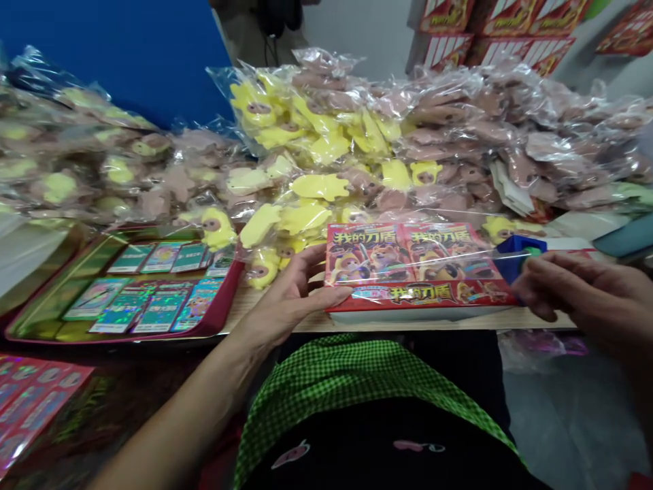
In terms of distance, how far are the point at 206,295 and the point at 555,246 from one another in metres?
0.72

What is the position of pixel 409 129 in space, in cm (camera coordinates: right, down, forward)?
(18.5, -34.4, 45.9)

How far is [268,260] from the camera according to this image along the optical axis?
16.41 inches

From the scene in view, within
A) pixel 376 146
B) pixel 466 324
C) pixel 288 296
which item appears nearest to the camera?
pixel 288 296

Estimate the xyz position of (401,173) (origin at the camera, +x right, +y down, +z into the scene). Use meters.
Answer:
(0.165, -0.208, 0.450)

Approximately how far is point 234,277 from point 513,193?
0.56 metres

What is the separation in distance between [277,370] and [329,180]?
1.602 feet

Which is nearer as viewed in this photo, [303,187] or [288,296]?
[288,296]

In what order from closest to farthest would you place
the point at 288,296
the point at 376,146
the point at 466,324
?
the point at 288,296 < the point at 466,324 < the point at 376,146

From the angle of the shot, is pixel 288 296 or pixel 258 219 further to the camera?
pixel 258 219

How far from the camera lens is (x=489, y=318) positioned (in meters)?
0.32

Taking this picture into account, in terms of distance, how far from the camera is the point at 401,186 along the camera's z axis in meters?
0.45

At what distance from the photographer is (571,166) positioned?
37.2cm

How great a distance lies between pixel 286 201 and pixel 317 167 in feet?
0.35

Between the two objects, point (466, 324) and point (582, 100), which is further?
point (582, 100)

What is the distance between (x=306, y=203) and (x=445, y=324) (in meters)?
0.37

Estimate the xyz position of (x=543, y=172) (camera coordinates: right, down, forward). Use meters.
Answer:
(0.466, -0.208, 0.406)

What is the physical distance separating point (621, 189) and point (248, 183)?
0.75 m

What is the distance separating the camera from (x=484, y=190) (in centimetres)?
47.3

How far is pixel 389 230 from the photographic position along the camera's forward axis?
284 mm

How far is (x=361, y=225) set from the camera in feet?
0.97

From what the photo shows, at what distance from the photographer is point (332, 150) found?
41.7cm

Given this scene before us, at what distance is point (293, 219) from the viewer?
1.326 ft
